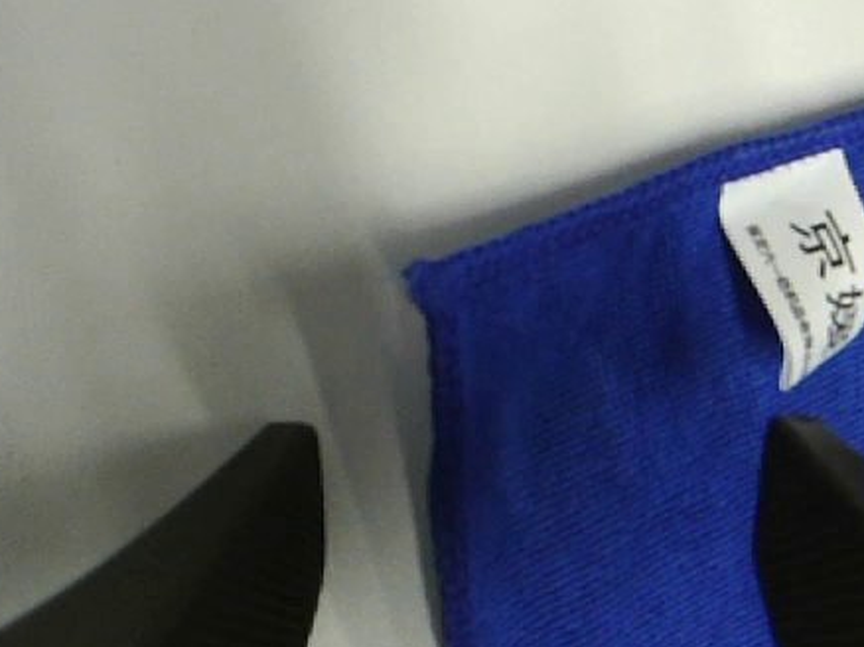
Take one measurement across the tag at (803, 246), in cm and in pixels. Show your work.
True span: about 2.9 cm
Endpoints: (776, 169), (840, 347)
Span in the image = sqrt((840 - 776)^2 + (347 - 169)^2) = 189 px
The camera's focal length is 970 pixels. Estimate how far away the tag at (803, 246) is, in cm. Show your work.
Distance from the camera = focal length * true span / span in the image = 970 * 2.9 / 189 = 14.9 cm
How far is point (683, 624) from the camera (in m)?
0.149
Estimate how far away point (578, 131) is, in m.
0.144
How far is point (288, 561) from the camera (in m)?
0.105
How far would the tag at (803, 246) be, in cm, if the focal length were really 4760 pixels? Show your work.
Distance from the camera = focal length * true span / span in the image = 4760 * 2.9 / 189 = 73.0 cm
